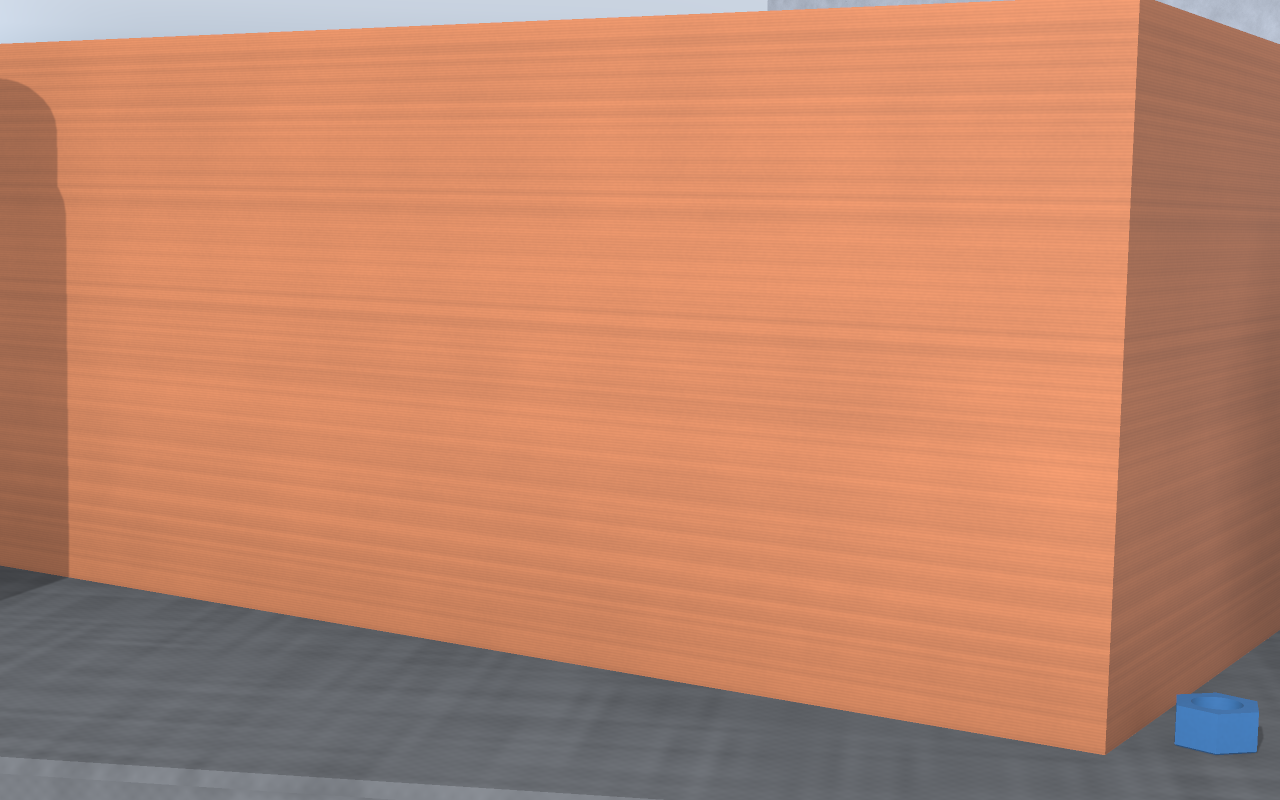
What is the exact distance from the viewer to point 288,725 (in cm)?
31.2

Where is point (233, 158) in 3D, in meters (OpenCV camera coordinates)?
(-0.085, -0.050, 0.395)

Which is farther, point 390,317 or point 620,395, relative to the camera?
point 390,317

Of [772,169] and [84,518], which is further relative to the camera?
[84,518]

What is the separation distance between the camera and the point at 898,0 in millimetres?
5538

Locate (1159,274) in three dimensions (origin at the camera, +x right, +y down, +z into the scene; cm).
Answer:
(8.5, -2.1, 31.1)

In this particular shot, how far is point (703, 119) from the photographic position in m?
0.335

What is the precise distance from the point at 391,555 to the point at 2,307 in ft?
0.405

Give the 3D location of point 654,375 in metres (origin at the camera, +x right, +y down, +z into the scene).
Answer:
(0.003, -0.004, 0.344)

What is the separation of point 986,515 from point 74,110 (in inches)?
8.91

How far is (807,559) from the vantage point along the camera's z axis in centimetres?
33.0

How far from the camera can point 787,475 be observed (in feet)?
1.087

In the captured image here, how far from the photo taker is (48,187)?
1.394 feet

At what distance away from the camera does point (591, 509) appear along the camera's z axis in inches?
13.92

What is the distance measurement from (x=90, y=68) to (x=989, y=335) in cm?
21.5

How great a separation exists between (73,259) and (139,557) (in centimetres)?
6.8

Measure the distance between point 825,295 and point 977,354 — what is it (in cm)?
2.9

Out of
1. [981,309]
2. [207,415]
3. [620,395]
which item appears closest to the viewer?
[981,309]

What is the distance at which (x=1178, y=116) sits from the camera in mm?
314

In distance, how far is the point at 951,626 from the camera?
0.317 m

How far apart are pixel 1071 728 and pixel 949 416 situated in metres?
0.054

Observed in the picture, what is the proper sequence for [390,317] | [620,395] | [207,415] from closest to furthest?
[620,395]
[390,317]
[207,415]

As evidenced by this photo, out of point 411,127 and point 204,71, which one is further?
point 204,71
